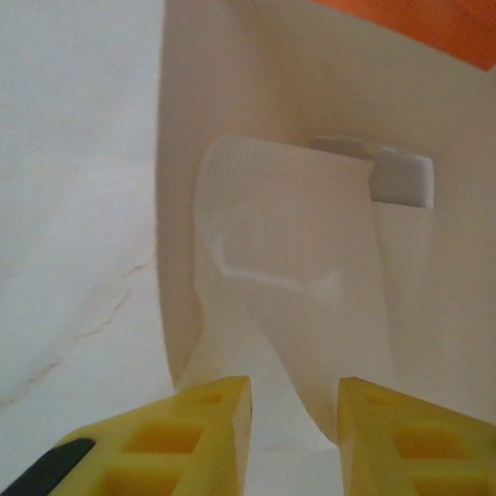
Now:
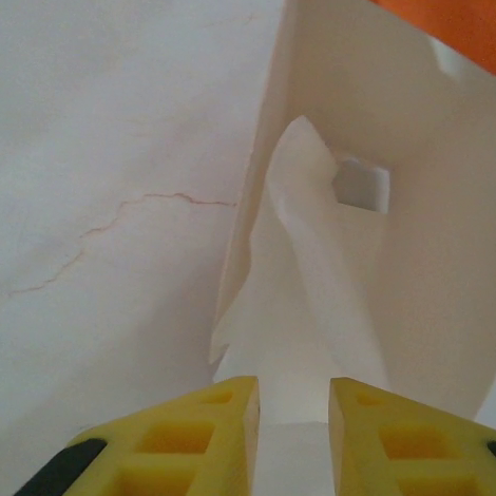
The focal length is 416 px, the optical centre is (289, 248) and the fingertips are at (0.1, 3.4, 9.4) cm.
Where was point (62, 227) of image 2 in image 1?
[108, 270]
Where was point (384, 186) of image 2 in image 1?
[429, 175]
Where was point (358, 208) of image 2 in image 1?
[397, 205]
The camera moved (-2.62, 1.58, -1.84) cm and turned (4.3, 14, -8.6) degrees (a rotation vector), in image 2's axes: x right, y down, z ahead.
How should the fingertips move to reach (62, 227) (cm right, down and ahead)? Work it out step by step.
Match in image 1: (108, 270)
Lens distortion: small
Corrected for the turn = (108, 270) rotated by (-4.3, -14, 8.6) degrees = (-35, 267)
Parallax in x = -35 - 62 = -97 px
Pixels from centre = -35 - 289 = -324 px
Depth = (focal length * move right - pixels from centre * move ahead) / parallax = (416 * (-2.62) - (-324) * (-1.84)) / (-97) = (-1089.92 - 596.16) / (-97) = -1686.08 / (-97) = 17.4 cm
Right of the camera = (x - centre x) * depth / focal length = (62 - 289) * 17.4 / 416 = -9.5 cm
Down from the camera = (y - centre y) * depth / focal length = (227 - 248) * 17.4 / 416 = -0.9 cm
From the fingertips = (right, down, depth) - fingertips = (-9.5, -0.9, 17.4) - (0.1, 3.4, 9.4) = (-9.6, -4.3, 8.0) cm
Would closing now pinch that exact spot? no
